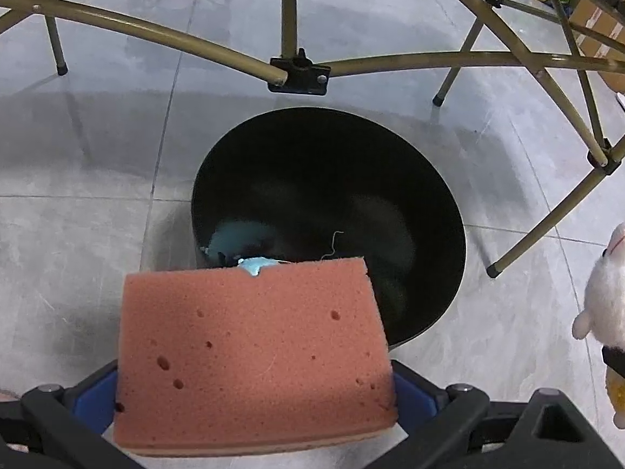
Q: What's the camera depth reading for the pink sponge at 252,357? I need it in m.
A: About 0.134 metres.
Q: Roughly how long would you say the pink sponge at 252,357 is? I need it in m.
A: About 0.094 metres.
